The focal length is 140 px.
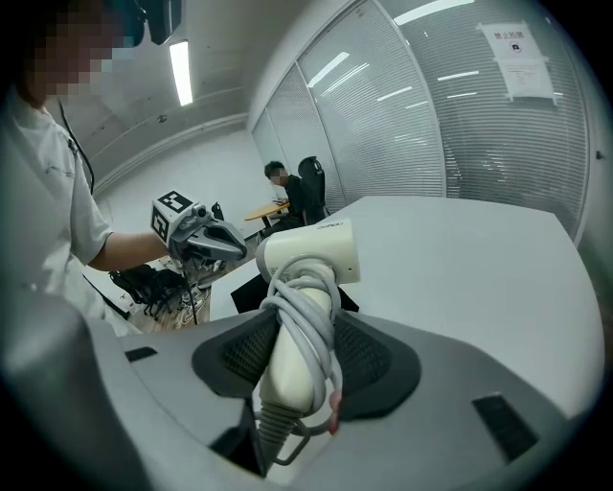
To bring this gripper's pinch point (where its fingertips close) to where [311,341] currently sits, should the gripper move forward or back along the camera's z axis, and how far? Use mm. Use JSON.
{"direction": "back", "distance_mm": 26}

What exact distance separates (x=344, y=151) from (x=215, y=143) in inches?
114.12

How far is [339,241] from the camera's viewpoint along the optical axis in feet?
0.410

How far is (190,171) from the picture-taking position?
93.19 inches

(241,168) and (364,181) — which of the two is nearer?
(364,181)

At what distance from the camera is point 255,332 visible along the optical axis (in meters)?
0.073

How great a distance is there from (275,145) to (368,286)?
8.814 ft

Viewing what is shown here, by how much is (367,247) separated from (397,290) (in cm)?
17.5

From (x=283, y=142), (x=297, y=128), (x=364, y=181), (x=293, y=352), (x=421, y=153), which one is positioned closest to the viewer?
(x=293, y=352)

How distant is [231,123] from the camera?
223.1cm

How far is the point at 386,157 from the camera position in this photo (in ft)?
3.283

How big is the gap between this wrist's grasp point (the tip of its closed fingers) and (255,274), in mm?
421

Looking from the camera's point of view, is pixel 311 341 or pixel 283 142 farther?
pixel 283 142

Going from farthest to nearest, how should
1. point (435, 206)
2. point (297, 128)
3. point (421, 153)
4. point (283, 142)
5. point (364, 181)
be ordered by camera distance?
point (283, 142) > point (297, 128) > point (364, 181) > point (421, 153) > point (435, 206)

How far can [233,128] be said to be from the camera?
2.507 meters

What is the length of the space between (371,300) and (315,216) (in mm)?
1085

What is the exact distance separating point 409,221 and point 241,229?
3.392m

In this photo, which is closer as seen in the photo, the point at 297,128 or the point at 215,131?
the point at 297,128

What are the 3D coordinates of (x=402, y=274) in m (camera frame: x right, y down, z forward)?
(0.198, 0.068, 0.275)

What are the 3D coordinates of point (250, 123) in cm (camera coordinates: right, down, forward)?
(-120.4, -244.2, 236.3)

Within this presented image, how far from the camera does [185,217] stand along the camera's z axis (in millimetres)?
217

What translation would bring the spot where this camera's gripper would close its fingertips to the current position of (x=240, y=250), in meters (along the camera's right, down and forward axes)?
(-0.113, -0.039, 0.135)

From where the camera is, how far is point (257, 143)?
2682 mm

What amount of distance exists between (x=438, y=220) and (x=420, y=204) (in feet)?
0.545

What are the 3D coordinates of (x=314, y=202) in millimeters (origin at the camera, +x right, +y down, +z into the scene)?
(46, -346, 1237)

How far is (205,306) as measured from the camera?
62.52 inches

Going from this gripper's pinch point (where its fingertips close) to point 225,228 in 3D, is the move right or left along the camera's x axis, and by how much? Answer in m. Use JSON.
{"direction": "left", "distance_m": 0.163}
